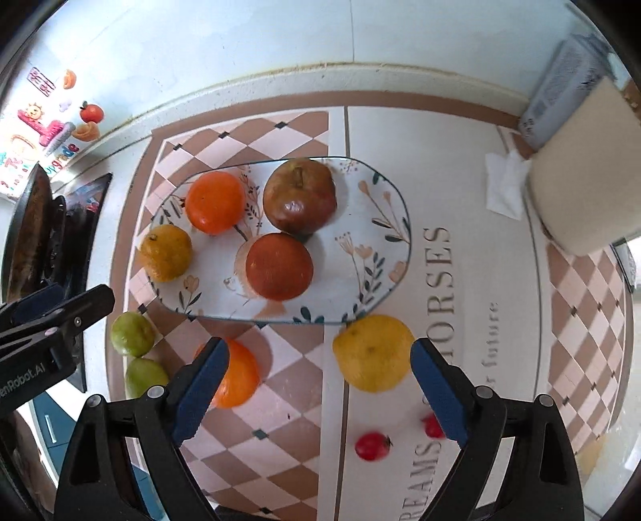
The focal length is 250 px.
[request] For this image, determine the depth of the plate at pixel column 395, row 281.
[reply] 7.7 inches
[request] The yellow fruit at pixel column 373, row 353 or the spot at pixel column 305, row 433, which one's closer?
[reply] the yellow fruit at pixel column 373, row 353
[request] Tell me the distance between the spot at pixel column 196, row 233 and the yellow fruit at pixel column 373, row 353.
[reply] 8.6 inches
[request] Is it the counter at pixel column 501, row 341 or the spot at pixel column 470, row 207 that's closer to the camera?
[reply] the counter at pixel column 501, row 341
[request] how far between the spot at pixel column 217, row 255 and the plate at pixel column 395, row 281
[reply] 6.9 inches
[request] The spot at pixel column 261, row 319 vs the spot at pixel column 245, row 217, which is nearer the lens?
[reply] the spot at pixel column 261, row 319
[request] Which object has the greater depth, the spot at pixel column 196, row 233 or the spot at pixel column 250, row 257?
[reply] the spot at pixel column 196, row 233
